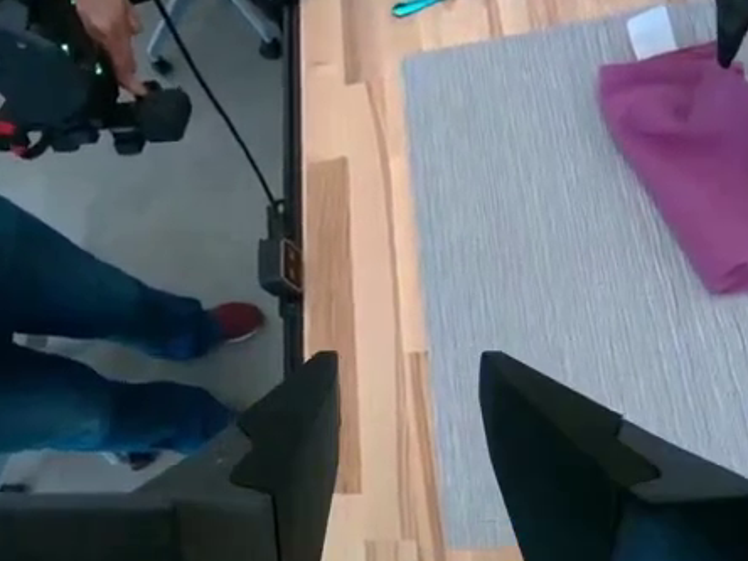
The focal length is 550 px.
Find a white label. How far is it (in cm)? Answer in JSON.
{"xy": [649, 24], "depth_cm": 54.1}
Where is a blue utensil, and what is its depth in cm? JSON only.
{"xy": [406, 7], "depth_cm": 62.5}
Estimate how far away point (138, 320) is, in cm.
115.4
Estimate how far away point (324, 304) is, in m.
0.54
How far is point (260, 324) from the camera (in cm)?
150.7
